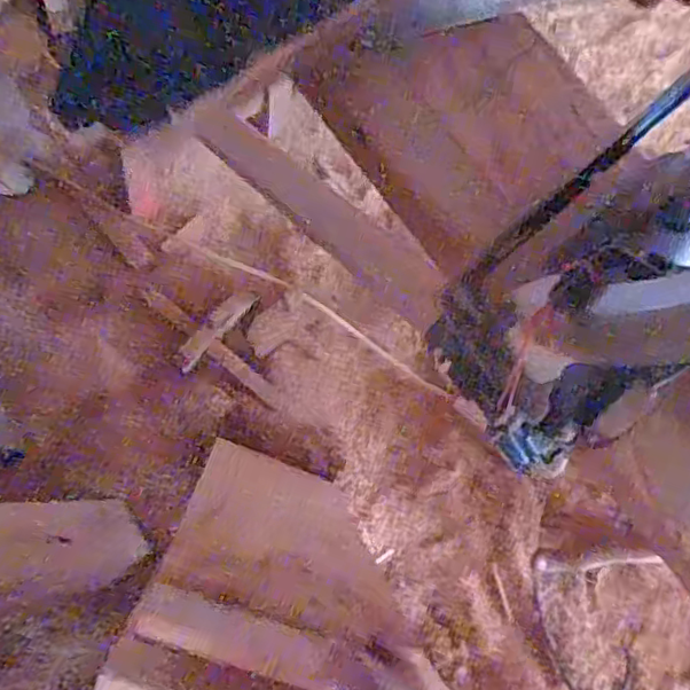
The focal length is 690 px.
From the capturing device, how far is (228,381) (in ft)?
3.548

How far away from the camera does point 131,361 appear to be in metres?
1.052

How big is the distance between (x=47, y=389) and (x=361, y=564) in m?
0.529

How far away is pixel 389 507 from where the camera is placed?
1.075 m

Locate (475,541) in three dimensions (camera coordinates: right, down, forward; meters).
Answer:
(0.207, 0.313, 1.093)

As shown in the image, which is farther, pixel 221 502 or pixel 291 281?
pixel 291 281

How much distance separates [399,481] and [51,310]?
600mm

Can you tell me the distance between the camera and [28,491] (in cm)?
91.3

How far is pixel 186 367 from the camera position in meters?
1.072

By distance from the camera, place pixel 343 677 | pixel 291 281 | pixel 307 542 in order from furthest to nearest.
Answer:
pixel 291 281 > pixel 307 542 > pixel 343 677

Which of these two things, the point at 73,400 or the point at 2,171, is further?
the point at 2,171

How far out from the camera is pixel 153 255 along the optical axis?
1.100 meters

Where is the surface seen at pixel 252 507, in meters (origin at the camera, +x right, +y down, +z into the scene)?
(-0.136, 0.239, 1.012)

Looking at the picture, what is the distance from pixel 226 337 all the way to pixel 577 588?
2.252ft

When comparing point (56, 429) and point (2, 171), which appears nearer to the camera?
point (56, 429)

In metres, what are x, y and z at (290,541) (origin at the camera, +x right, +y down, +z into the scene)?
(-0.080, 0.289, 1.011)

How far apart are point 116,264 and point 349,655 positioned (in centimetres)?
68.2

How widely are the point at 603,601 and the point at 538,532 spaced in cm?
14.3

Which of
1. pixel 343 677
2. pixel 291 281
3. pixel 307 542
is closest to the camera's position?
pixel 343 677

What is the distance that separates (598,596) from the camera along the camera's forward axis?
109.0 centimetres

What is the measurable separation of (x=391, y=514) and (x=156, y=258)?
550mm

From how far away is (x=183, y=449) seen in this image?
1.015 m

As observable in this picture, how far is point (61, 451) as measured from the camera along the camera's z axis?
96.2 centimetres
